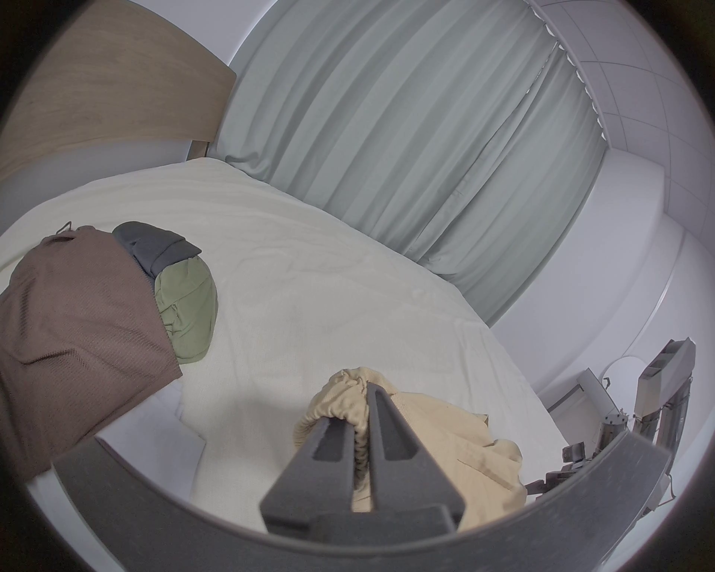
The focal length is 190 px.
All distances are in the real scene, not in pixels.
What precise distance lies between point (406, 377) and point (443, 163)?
1.206 m

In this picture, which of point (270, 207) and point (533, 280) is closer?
point (270, 207)

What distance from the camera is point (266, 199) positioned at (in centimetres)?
70.7

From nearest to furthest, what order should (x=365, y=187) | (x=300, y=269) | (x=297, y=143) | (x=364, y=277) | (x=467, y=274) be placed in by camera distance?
(x=300, y=269) < (x=364, y=277) < (x=297, y=143) < (x=365, y=187) < (x=467, y=274)

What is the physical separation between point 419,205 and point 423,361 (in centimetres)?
104.3

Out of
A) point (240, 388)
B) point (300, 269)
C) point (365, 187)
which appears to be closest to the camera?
point (240, 388)

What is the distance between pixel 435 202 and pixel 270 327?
1238 mm

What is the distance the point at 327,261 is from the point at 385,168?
0.775 m

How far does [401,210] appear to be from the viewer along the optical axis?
1174mm

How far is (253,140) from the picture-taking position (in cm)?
76.9

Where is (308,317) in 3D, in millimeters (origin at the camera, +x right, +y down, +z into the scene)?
(-89, 55, 341)

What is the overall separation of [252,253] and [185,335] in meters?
0.256

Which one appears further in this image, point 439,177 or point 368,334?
point 439,177

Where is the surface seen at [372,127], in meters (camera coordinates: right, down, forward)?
(0.079, -0.861, 0.858)

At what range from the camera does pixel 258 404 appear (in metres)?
0.185

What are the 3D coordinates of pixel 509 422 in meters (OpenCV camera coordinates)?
(0.426, 0.382, 0.380)

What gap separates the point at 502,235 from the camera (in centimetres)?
128.3

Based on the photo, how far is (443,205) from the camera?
3.693 ft

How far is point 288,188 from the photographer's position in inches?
39.56

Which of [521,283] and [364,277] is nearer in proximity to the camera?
[364,277]

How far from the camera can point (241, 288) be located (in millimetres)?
300

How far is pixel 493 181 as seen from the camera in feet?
3.449

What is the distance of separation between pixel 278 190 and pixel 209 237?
73.2 centimetres
